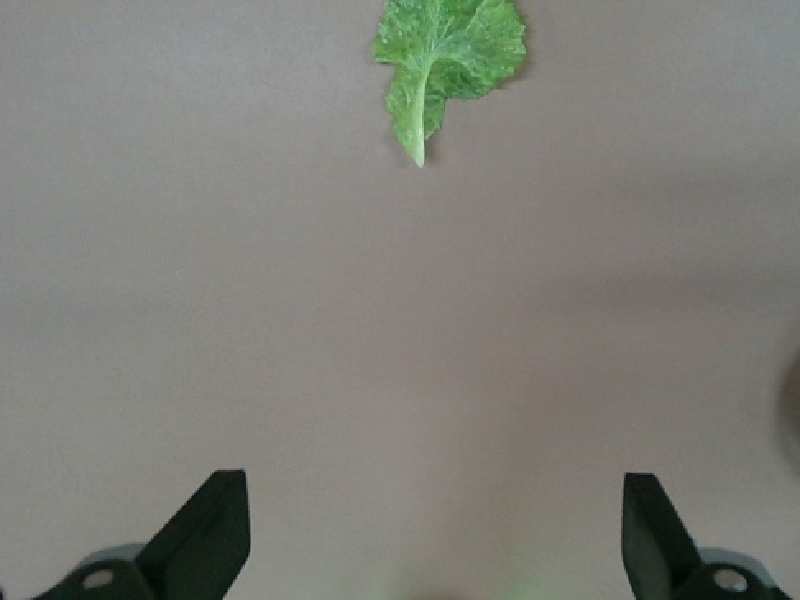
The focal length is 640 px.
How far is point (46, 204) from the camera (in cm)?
60.2
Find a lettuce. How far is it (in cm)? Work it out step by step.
Pixel: (449, 35)
Opposite edges: (386, 4), (480, 96)
Apparent span = √((480 - 386)² + (96 - 4)²) = 132 px
True span ≈ 11.3 cm
Depth = focal length × true span / apparent span = 640 × 11.3 / 132 = 54.8 cm
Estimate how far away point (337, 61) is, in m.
0.567
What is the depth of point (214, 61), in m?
0.568
